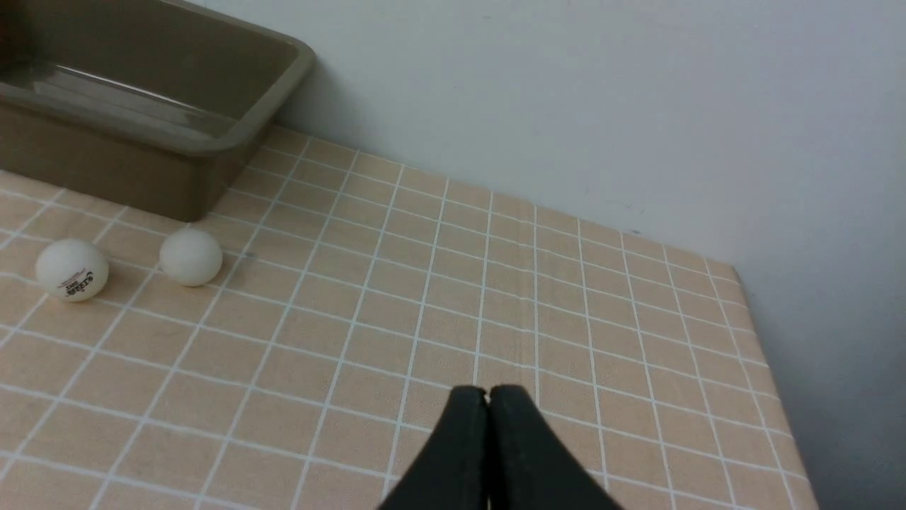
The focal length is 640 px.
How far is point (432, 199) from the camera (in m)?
0.63
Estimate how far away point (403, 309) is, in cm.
50.0
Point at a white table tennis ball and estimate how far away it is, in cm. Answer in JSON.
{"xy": [71, 266], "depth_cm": 39.6}
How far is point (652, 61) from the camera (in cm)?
57.1
